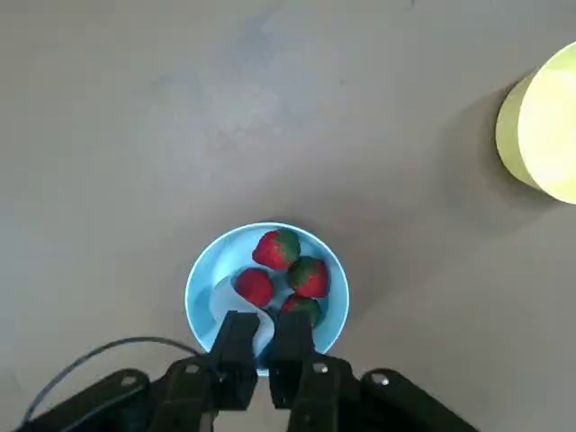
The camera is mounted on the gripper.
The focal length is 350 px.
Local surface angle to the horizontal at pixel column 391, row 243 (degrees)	0
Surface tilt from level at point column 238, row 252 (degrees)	15
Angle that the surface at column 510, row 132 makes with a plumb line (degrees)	15
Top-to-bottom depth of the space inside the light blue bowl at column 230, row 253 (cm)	4.1
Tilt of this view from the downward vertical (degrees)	9
